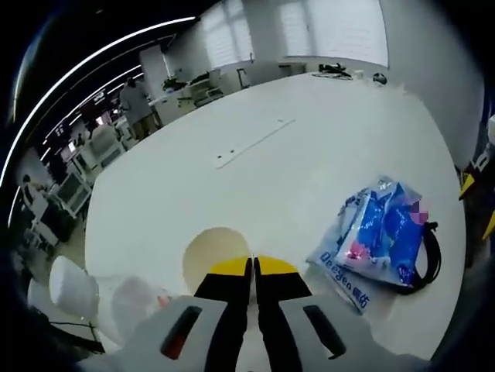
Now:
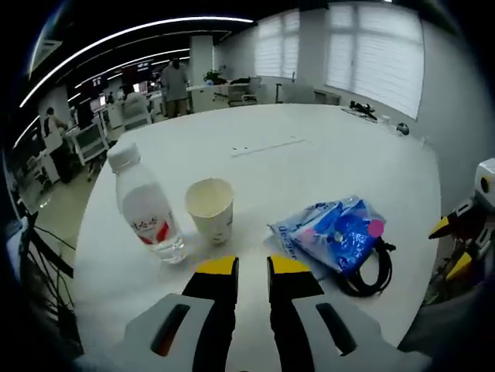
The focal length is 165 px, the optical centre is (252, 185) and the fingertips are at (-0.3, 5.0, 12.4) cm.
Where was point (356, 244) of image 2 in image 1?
[407, 241]
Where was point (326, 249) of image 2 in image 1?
[383, 264]
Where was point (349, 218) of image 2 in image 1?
[393, 211]
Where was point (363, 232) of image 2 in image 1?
[410, 223]
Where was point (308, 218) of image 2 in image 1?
[346, 226]
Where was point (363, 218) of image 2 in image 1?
[403, 204]
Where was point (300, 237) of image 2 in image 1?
[351, 261]
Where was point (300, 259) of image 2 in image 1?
[354, 283]
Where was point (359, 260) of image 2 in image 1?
[414, 259]
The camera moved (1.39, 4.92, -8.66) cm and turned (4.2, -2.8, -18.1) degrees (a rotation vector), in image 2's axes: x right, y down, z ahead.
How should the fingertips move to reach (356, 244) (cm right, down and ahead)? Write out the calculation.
In image 1: (407, 241)
Lens distortion: too large to triangulate
Depth by eye ≈ 19.2 cm
Right of the camera ≈ 14.9 cm
Down from the camera ≈ 8.5 cm
Offset = (right, down, depth) − fingertips = (14.9, 8.5, 19.2) − (-0.3, 5.0, 12.4) = (15.2, 3.5, 6.8) cm
Between the fingers? no
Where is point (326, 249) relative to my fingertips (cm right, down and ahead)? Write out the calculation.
In image 1: (383, 264)
Lens distortion: too large to triangulate
Depth by eye ≈ 17.9 cm
Right of the camera ≈ 9.1 cm
Down from the camera ≈ 7.9 cm
Offset = (right, down, depth) − fingertips = (9.1, 7.9, 17.9) − (-0.3, 5.0, 12.4) = (9.4, 2.9, 5.5) cm
Between the fingers? no
